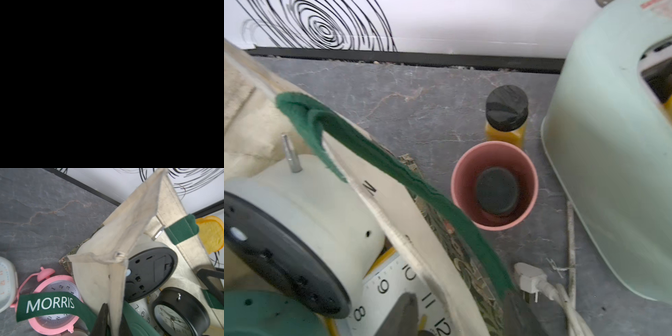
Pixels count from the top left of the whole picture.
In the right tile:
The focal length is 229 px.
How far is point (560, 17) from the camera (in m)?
0.309
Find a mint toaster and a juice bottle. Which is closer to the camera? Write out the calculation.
Mint toaster: at (635, 152), depth ≈ 14.7 cm
Juice bottle: at (505, 117), depth ≈ 22.4 cm
Depths: 14.7 < 22.4
Closer: mint toaster
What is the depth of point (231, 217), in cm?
13.3
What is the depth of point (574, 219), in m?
0.282
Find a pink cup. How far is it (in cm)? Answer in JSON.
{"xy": [495, 188], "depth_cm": 20.4}
